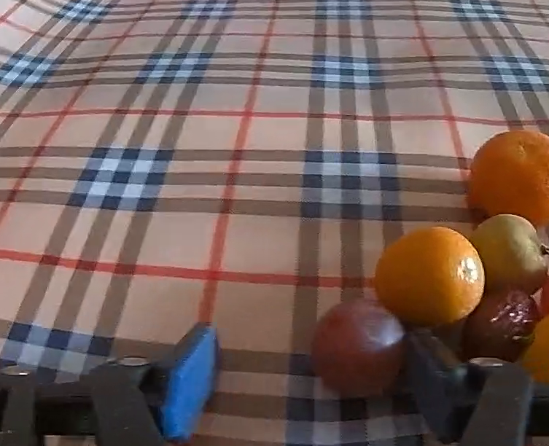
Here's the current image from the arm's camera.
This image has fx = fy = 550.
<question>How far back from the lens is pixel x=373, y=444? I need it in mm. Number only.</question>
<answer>141</answer>
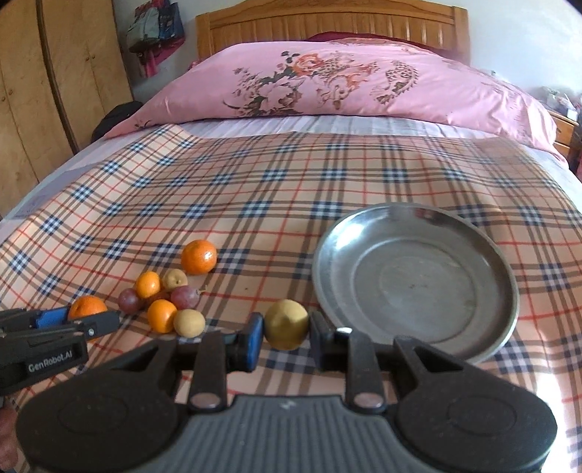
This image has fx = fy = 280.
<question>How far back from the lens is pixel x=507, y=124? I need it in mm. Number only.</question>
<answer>646</answer>
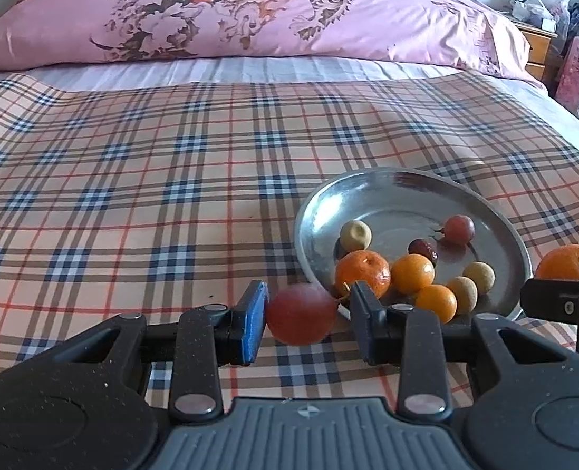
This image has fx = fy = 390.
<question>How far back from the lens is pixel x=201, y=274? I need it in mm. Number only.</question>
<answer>316</answer>
